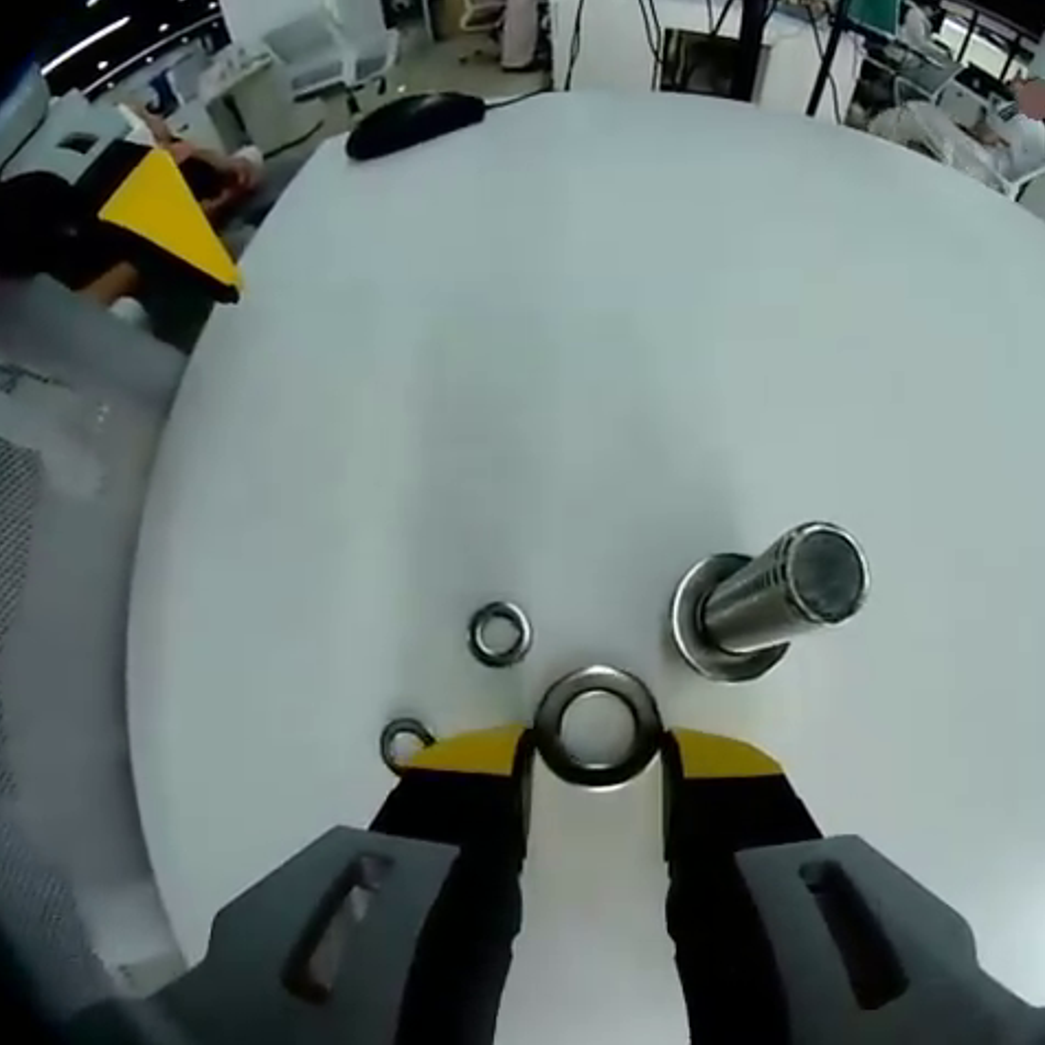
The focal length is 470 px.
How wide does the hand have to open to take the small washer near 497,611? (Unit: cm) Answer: I'd estimate 1.9 cm.
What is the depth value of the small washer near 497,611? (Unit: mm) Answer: Approximately 132 mm.
